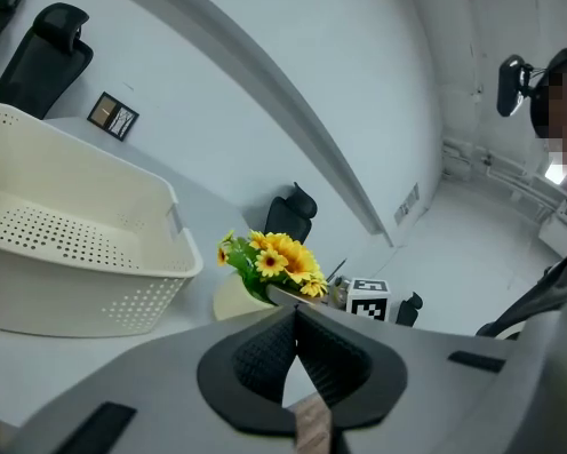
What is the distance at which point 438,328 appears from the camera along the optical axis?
1.526 meters

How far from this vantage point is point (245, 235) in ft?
2.597

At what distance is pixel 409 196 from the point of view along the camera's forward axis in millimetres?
1808

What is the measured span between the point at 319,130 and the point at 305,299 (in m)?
1.025

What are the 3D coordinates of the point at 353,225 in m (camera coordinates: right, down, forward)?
(0.756, -0.011, 1.770)

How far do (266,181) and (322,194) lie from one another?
506 millimetres

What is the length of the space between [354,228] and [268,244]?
175.4 centimetres

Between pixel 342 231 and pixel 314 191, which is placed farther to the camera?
pixel 342 231

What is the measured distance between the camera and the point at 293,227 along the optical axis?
1.200m

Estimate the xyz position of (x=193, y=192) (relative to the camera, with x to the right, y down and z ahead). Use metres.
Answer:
(-0.425, -0.160, 0.765)

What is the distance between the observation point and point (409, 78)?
92.8 centimetres

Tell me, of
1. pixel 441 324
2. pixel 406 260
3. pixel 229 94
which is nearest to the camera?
pixel 229 94

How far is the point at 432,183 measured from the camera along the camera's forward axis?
2028mm

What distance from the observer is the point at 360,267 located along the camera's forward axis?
237.9 centimetres

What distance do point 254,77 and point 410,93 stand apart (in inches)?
51.95

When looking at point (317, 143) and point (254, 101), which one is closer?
point (254, 101)

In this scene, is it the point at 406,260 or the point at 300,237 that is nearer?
the point at 300,237

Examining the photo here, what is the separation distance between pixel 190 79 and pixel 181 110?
0.154m

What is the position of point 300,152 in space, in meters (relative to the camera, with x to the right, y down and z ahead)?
(0.105, -0.487, 1.070)

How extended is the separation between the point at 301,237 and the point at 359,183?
63.1 centimetres

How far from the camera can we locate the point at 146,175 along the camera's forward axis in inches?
10.32

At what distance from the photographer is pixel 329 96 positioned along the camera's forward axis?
79.5cm

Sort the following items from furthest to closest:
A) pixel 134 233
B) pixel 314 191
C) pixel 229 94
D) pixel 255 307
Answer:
pixel 314 191, pixel 229 94, pixel 134 233, pixel 255 307
